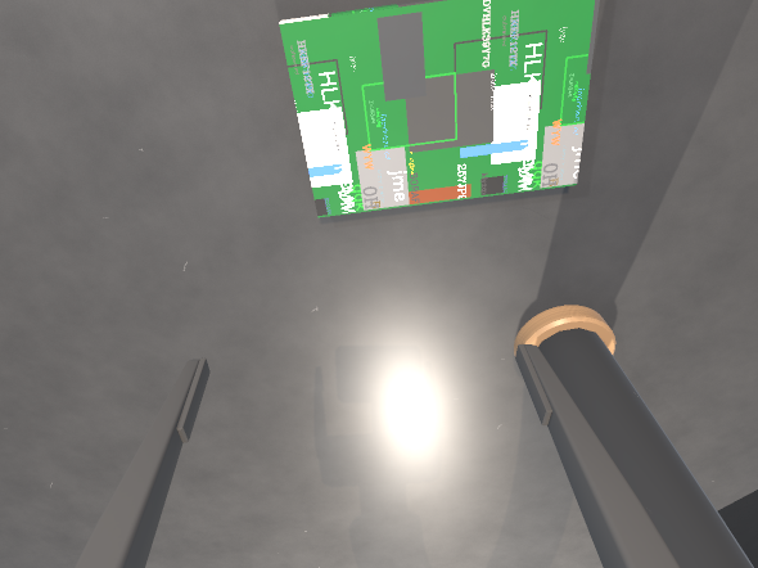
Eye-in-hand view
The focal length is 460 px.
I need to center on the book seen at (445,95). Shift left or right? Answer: Right
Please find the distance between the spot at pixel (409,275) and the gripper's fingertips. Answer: Approximately 27.9 centimetres
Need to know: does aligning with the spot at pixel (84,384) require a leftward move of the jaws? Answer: Yes
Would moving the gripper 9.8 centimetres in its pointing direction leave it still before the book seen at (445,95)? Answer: Yes
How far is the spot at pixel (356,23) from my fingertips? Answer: Approximately 23.4 centimetres
